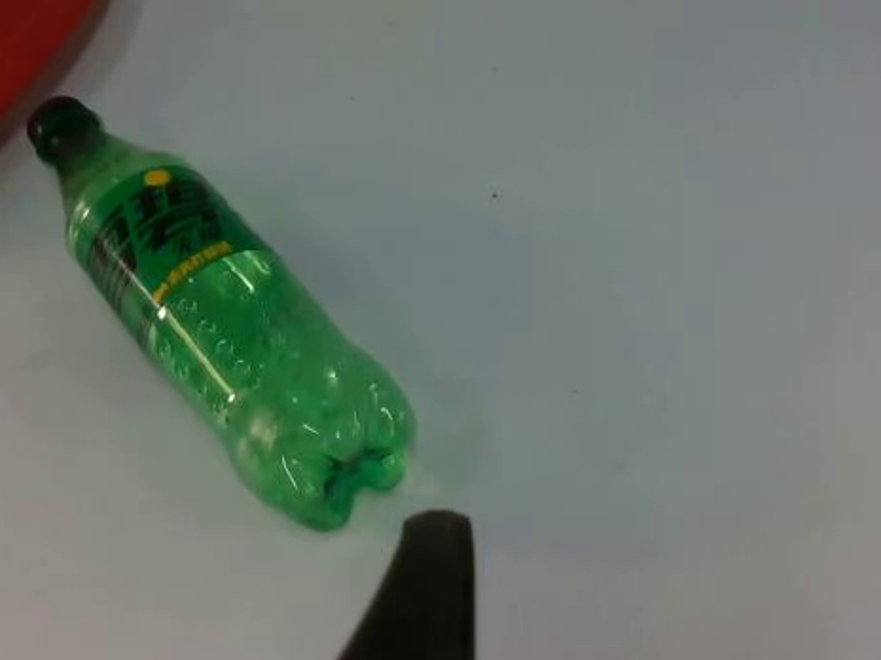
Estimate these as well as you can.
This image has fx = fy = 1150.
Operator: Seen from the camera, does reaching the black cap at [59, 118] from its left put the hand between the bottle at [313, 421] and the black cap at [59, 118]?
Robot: no
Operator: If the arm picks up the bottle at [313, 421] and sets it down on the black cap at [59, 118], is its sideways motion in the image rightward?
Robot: no
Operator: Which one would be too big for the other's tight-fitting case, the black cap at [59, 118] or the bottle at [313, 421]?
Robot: the bottle
